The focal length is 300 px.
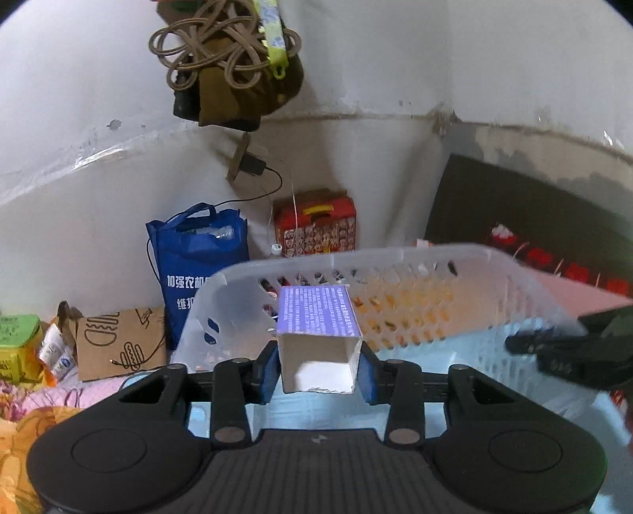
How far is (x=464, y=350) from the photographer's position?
0.297 m

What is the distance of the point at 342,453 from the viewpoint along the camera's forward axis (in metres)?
0.054

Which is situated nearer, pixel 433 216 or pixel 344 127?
pixel 344 127

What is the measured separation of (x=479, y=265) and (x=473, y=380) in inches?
8.59

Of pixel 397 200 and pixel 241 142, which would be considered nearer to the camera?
pixel 241 142

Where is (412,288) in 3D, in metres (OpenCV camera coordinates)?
(0.093, 0.008, 0.278)

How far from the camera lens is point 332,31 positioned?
0.660 m

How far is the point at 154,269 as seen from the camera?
76.1 centimetres

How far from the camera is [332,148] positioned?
0.866 metres

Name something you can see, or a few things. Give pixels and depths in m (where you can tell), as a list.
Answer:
- clear plastic basket (415, 257)
- blue bag (198, 261): 0.679 m
- brown paper bag (119, 340): 0.709 m
- red patterned box (317, 225): 0.912 m

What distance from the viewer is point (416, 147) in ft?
3.282

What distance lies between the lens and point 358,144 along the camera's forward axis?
89.6cm

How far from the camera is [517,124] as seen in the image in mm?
759

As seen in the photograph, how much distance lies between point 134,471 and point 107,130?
811 mm

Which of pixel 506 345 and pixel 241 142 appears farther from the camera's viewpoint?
pixel 241 142

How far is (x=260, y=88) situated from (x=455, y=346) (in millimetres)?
554

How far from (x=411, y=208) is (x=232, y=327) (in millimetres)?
1048

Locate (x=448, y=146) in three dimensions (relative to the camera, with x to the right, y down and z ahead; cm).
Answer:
(55.4, -56.0, 106.1)
